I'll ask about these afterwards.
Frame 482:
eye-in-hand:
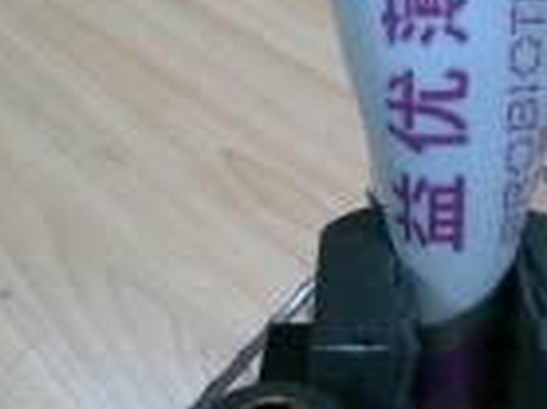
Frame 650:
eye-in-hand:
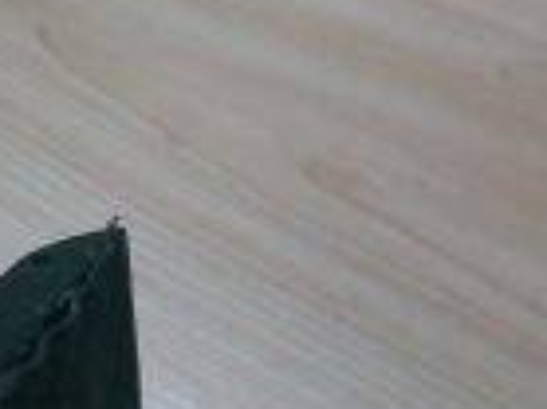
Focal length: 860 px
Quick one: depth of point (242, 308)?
Close to 19.9 cm.

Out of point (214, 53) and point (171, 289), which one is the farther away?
The more distant is point (214, 53).

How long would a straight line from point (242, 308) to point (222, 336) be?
I'd say 0.8 cm.

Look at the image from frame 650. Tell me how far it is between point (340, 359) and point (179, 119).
That's roughly 8.1 cm.

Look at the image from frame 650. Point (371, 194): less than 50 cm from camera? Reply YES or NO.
YES

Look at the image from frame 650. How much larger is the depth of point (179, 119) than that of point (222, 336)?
3.6 cm behind.

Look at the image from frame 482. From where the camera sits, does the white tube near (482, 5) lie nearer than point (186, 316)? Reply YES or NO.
YES

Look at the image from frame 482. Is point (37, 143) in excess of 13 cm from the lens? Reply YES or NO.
YES

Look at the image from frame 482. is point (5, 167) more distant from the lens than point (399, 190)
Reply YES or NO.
YES

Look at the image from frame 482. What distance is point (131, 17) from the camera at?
Maybe 33.3 cm.

